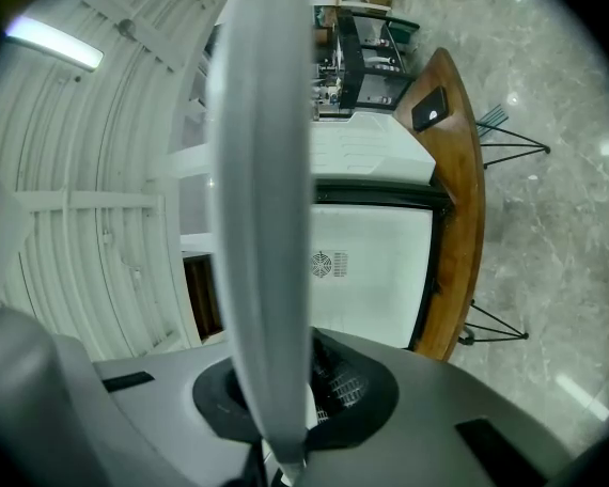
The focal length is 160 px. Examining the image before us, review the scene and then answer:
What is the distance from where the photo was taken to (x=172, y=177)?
1330 mm

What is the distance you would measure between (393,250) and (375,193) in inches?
11.26

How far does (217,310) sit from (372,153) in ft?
8.368

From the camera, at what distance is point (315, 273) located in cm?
55.4

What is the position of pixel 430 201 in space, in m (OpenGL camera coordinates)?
(0.262, 0.089, -0.286)

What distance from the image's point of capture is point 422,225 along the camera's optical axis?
12.59 inches

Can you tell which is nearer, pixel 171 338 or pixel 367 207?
pixel 367 207

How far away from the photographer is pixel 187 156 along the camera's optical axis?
119.7 cm

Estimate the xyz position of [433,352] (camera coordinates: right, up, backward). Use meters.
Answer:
(0.326, -0.272, -0.296)

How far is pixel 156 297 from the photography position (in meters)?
1.351

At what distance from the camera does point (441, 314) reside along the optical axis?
300mm

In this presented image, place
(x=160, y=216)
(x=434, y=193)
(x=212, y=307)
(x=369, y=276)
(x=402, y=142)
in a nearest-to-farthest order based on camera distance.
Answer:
(x=434, y=193), (x=402, y=142), (x=369, y=276), (x=160, y=216), (x=212, y=307)

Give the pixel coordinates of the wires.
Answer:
(94,209)

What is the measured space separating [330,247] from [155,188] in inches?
74.46

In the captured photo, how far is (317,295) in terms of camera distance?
0.564 meters

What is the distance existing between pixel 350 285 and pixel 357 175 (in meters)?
0.388

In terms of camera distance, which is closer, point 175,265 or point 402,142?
point 402,142

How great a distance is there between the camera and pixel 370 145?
365mm
